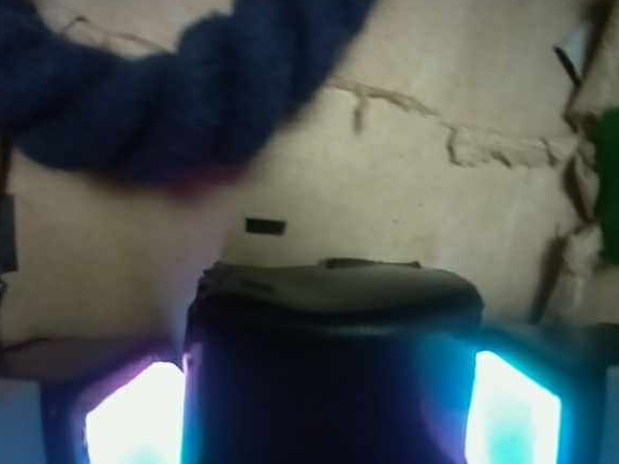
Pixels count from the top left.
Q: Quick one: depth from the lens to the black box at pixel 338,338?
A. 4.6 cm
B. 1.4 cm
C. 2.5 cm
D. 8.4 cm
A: A
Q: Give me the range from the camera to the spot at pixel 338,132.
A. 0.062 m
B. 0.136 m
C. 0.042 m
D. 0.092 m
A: A
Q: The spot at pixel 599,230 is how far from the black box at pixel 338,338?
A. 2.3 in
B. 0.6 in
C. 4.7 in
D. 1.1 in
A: A
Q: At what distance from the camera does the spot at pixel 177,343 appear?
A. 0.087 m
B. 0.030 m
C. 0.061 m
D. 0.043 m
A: C
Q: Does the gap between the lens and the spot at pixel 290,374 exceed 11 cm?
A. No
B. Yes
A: A
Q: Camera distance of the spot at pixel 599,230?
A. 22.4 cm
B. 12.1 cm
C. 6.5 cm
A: C
